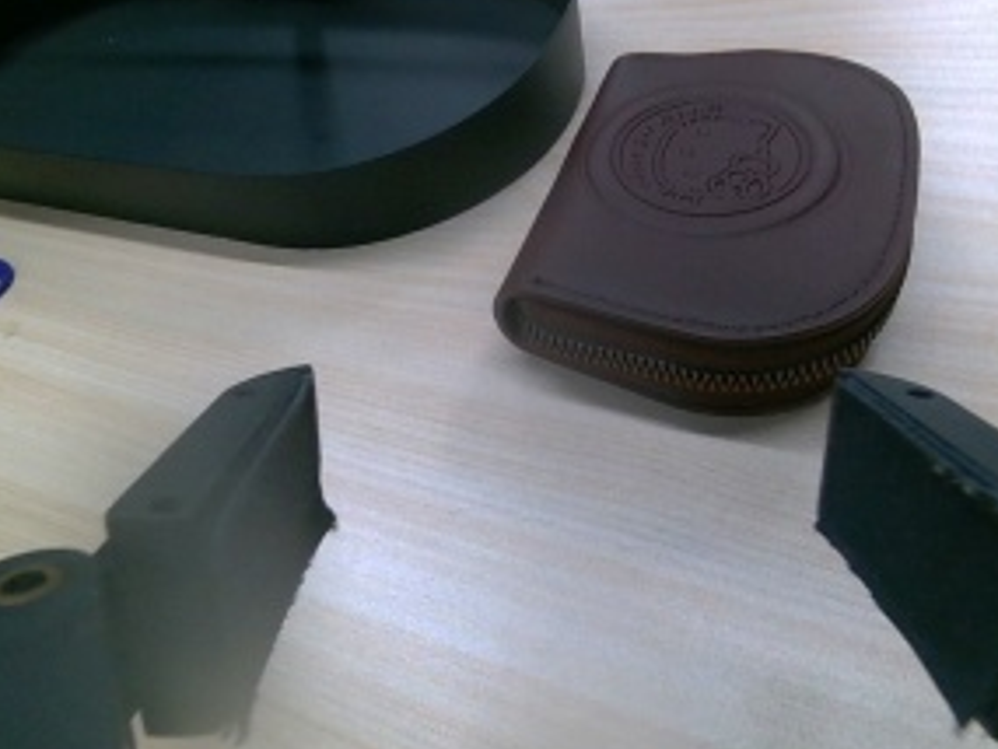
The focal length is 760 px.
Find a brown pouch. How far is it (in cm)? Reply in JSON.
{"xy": [723, 225], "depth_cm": 17.2}
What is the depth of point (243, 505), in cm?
7.3
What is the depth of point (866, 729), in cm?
13.2
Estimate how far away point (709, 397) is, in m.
0.167
